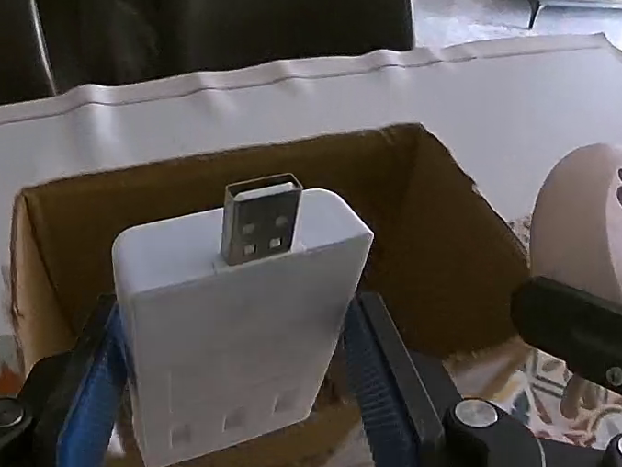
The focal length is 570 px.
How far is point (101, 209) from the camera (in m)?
0.295
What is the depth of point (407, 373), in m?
0.086
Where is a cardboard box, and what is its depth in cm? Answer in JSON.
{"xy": [445, 264], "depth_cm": 32.1}
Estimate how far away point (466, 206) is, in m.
0.293
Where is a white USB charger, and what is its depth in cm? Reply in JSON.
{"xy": [235, 322], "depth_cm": 10.1}
